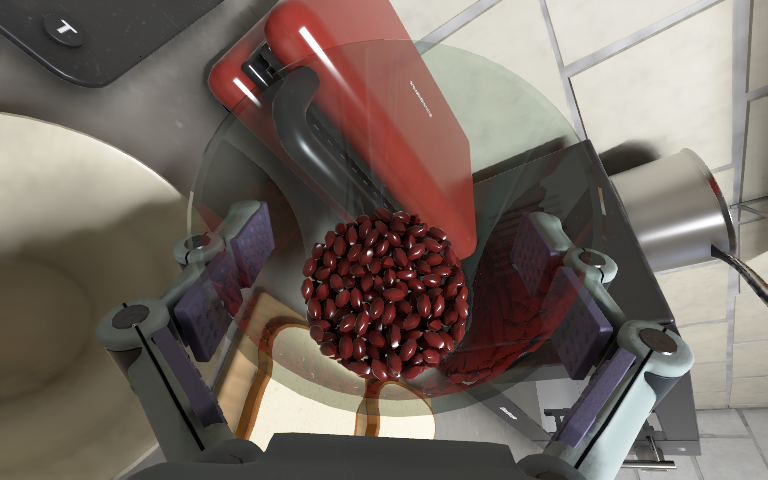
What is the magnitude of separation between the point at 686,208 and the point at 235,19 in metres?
0.604

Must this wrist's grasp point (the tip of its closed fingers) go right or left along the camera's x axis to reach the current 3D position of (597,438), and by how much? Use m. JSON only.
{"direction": "right", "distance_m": 0.038}

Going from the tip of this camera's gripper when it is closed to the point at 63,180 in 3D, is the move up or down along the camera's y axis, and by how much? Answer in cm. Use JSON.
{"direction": "up", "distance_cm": 2.4}

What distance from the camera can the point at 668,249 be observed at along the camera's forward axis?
1.611 ft

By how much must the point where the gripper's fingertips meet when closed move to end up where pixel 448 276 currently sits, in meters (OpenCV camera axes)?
(0.034, 0.024, 0.059)

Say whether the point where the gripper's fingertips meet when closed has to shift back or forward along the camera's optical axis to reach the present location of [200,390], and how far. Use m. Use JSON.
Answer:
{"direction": "back", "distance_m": 0.071}

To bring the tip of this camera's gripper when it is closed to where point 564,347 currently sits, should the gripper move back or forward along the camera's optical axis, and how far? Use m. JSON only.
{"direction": "back", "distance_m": 0.039}

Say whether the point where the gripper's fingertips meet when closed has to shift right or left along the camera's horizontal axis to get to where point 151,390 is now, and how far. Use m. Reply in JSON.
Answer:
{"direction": "left", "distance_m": 0.055}

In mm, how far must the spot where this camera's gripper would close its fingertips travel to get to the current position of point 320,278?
69

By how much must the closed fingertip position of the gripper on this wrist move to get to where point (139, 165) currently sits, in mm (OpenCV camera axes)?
(-118, -32, 19)

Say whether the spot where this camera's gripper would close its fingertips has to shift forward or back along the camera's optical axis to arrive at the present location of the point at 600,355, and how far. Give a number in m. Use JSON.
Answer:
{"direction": "back", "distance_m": 0.042}

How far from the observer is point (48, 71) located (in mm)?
198

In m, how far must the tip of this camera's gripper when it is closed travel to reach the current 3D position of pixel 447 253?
0.064

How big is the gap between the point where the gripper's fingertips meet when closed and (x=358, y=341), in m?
0.064

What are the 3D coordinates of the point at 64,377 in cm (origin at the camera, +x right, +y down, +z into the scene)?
(-15.0, 6.5, 16.0)

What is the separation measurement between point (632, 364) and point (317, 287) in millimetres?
147

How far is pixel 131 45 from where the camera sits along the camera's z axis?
22.5 centimetres

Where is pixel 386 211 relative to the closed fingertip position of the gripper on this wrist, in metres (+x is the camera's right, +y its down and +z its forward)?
(-0.002, -0.014, 0.062)

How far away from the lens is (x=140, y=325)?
0.081 metres

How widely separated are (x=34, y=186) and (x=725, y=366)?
1.711 m
